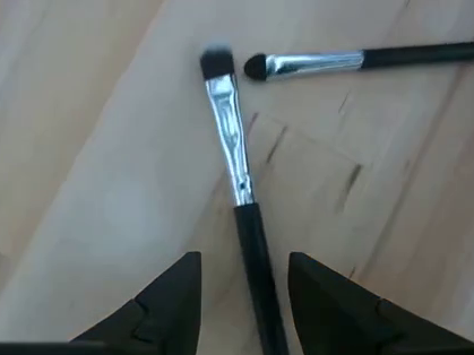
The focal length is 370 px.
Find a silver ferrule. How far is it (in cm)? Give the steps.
Location: (223, 92)
Endpoints: (219, 77), (241, 205)
Size in the image = √((241 − 219)² + (205 − 77)²) = 130 px
Physical size ≈ 4.1 cm
Depth = focal length × physical size / size in the image = 370 × 4.1 / 130 = 11.7 cm
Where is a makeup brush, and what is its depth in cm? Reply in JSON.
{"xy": [217, 61], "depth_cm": 11.5}
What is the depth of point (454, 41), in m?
0.116
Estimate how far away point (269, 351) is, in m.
0.111
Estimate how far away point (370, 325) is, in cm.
6.4
